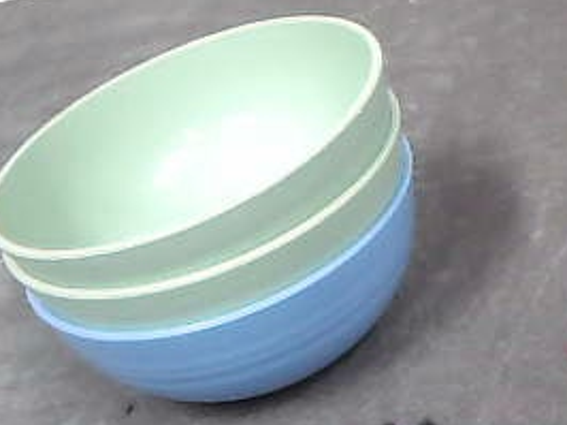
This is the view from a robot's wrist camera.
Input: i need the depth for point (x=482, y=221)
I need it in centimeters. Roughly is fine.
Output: Around 37 cm
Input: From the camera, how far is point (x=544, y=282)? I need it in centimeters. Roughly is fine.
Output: Around 33 cm
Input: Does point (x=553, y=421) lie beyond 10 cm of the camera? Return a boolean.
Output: True
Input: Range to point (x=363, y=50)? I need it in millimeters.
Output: Around 309 mm
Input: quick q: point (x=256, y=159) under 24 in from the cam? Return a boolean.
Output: True
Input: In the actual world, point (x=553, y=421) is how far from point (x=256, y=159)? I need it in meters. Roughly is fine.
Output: Around 0.16 m
